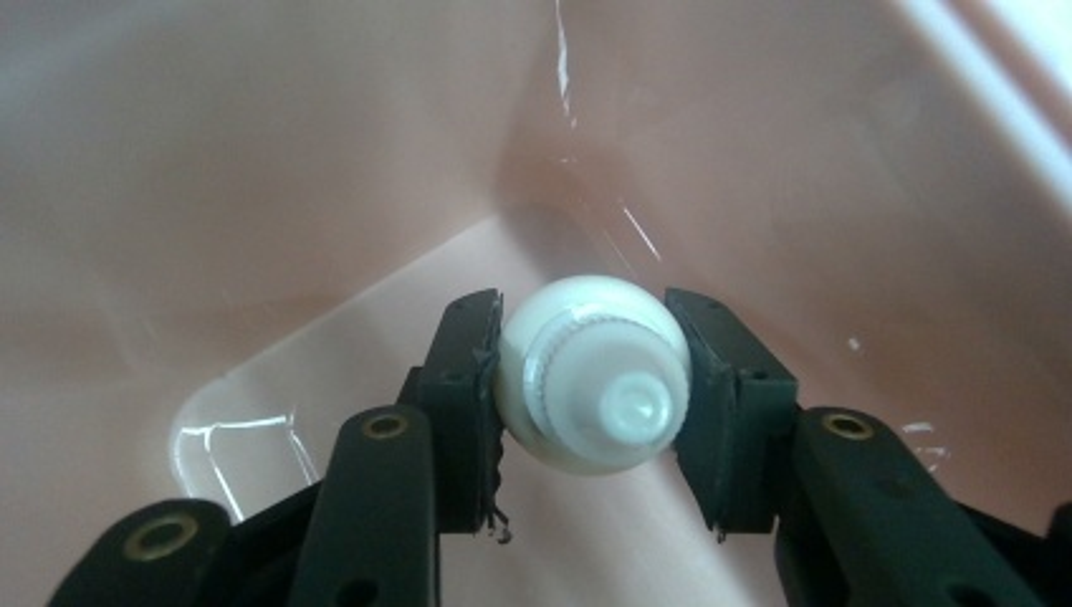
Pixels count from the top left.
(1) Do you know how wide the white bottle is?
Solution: ~2.8 centimeters.
